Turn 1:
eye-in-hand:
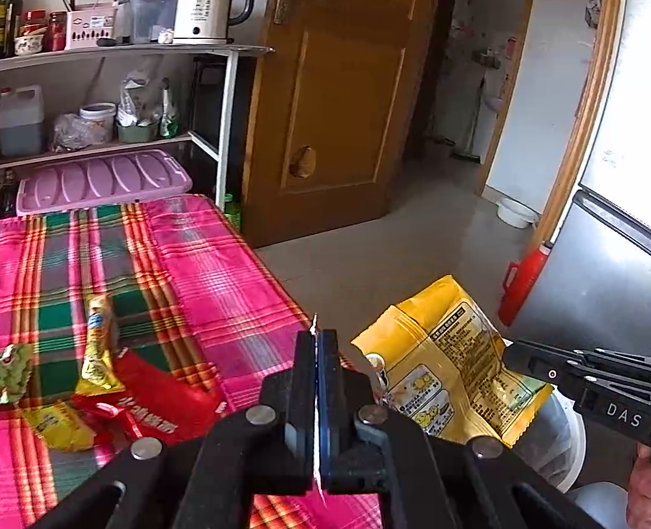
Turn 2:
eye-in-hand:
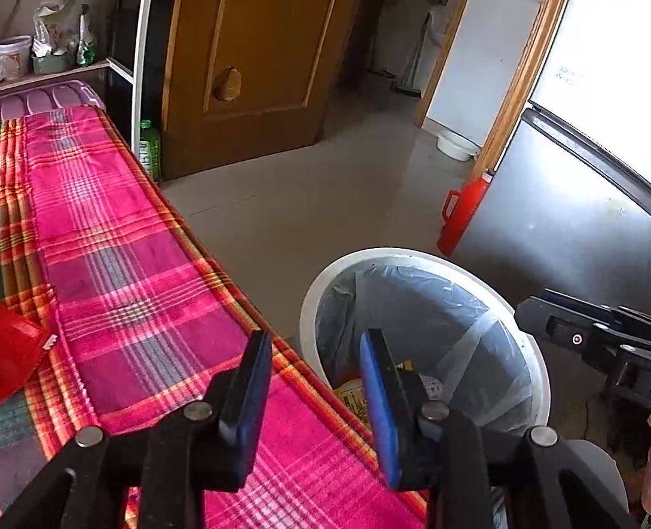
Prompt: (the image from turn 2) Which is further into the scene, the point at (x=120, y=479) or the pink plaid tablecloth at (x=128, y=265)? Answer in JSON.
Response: {"estimate": "pink plaid tablecloth at (x=128, y=265)"}

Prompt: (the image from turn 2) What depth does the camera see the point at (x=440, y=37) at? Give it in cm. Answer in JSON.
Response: {"estimate_cm": 297.9}

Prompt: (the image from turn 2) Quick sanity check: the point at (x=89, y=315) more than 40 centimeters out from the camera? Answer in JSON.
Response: {"estimate": false}

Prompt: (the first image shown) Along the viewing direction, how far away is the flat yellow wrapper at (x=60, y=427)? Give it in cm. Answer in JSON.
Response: {"estimate_cm": 16.8}

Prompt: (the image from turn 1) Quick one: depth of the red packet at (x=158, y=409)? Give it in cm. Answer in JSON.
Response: {"estimate_cm": 23.0}

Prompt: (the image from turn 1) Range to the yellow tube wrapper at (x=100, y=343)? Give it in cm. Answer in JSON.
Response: {"estimate_cm": 23.2}

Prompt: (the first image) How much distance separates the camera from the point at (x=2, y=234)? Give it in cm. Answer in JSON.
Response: {"estimate_cm": 33.6}

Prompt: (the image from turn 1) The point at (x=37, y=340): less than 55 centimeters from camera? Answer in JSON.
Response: {"estimate": true}

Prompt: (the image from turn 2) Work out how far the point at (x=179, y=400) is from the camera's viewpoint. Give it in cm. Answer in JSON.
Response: {"estimate_cm": 16.1}

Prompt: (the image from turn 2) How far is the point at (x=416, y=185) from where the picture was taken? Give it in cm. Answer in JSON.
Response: {"estimate_cm": 168.9}

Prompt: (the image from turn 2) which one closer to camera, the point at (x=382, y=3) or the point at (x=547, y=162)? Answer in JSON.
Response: {"estimate": "point at (x=547, y=162)"}

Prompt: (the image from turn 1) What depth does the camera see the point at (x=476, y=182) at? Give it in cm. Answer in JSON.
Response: {"estimate_cm": 276.9}

